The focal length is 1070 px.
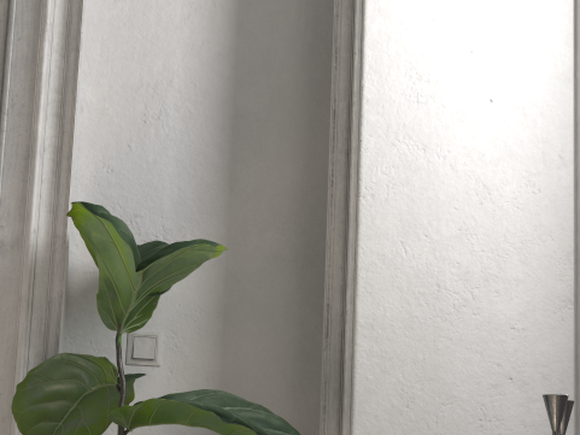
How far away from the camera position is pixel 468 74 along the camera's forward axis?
91.6 inches

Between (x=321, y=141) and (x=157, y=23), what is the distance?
1.62 feet

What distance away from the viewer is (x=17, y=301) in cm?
247

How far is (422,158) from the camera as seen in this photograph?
227cm

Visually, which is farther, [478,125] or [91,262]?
[91,262]

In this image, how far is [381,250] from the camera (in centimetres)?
221

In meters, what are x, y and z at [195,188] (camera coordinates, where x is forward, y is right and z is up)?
(2.57, -0.23, 0.07)

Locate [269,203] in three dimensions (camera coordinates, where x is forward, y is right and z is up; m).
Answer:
(2.59, -0.05, 0.03)

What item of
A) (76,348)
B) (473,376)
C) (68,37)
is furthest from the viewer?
(68,37)

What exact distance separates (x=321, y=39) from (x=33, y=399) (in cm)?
113

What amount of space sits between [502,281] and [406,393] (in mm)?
310

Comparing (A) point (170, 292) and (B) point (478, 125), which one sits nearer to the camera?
(B) point (478, 125)

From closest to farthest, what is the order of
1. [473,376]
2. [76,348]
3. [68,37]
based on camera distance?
[473,376], [76,348], [68,37]

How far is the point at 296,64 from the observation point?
8.77ft

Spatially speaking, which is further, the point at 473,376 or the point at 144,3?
the point at 144,3

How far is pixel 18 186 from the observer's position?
8.33 ft

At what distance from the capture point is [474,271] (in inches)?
87.7

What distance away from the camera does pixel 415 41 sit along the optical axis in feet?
7.63

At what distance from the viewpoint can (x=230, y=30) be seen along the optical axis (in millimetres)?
2672

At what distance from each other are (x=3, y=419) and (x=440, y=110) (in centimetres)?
120

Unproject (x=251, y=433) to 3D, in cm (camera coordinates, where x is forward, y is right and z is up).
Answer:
(199, -7, -41)

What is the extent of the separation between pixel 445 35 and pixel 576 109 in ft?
1.05

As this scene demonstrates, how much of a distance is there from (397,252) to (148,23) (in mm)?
897
